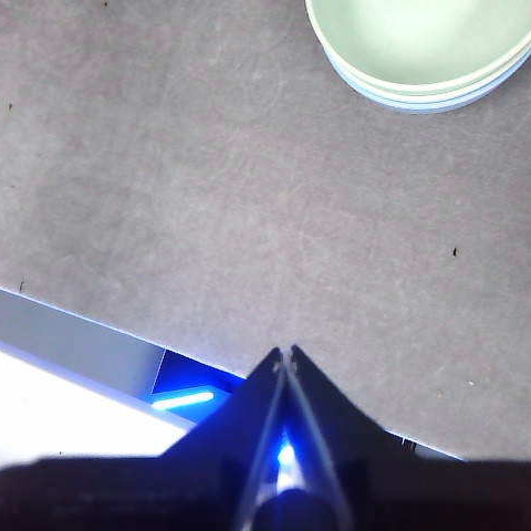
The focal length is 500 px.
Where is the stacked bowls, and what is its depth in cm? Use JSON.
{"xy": [434, 50], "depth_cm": 34.0}
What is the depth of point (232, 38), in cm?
38.8
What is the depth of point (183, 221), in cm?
38.8
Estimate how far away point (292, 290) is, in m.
0.36
